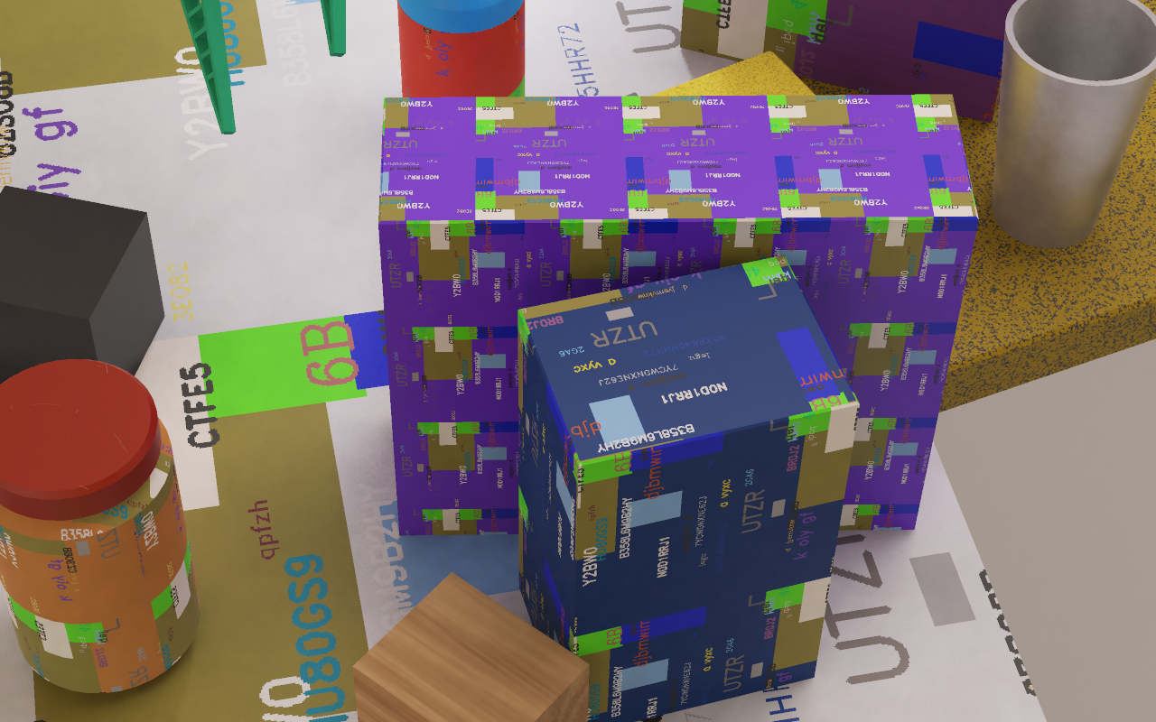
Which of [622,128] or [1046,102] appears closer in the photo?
[622,128]

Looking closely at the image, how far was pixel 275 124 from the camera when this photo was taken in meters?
1.023

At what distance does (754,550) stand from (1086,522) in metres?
1.383

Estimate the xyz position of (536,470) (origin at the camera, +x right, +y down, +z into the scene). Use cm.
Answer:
(-1.4, 3.7, 76.5)

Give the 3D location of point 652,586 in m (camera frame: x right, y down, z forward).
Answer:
(0.025, 0.075, 0.753)

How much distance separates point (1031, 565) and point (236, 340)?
1250mm

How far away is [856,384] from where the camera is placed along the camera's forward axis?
80.8 cm

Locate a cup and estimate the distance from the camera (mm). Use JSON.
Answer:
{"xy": [1066, 116], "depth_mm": 914}

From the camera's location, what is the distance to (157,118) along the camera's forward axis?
1025 mm

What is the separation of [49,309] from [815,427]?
0.316m

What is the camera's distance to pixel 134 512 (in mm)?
751

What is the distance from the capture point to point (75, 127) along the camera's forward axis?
1.020m

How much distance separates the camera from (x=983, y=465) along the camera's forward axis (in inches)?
83.36

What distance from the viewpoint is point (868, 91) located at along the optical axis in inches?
41.06

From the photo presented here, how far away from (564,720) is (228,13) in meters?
0.449

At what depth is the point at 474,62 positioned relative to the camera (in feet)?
3.185

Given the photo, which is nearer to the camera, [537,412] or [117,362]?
[537,412]

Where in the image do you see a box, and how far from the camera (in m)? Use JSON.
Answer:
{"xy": [651, 215], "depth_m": 0.746}

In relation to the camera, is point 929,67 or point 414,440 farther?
point 929,67
